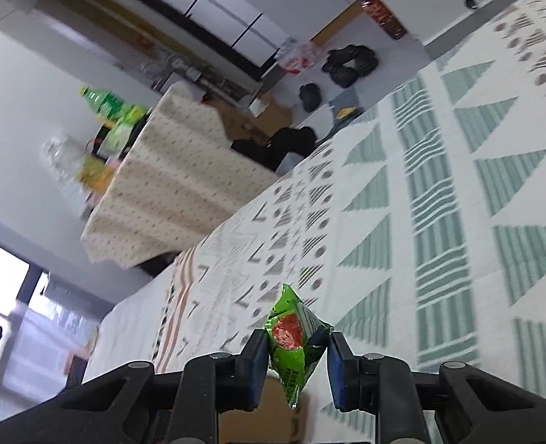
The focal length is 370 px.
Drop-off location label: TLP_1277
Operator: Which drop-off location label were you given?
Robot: TLP_1277
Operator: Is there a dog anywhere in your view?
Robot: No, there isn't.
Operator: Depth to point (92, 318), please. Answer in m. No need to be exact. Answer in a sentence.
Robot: It's 2.4 metres away.
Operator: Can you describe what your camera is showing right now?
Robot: Your black gripper is holding a shiny green and red packet above a patterned fabric surface, with shoes on the floor and more colourful packaging on a cloth-covered surface in the background.
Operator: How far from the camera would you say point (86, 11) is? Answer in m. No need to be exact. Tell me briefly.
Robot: Somewhere near 2.7 metres.
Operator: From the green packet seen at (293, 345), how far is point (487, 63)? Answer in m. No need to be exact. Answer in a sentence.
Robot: The distance is about 0.4 metres.
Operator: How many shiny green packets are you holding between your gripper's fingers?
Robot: You are holding one shiny green packet.
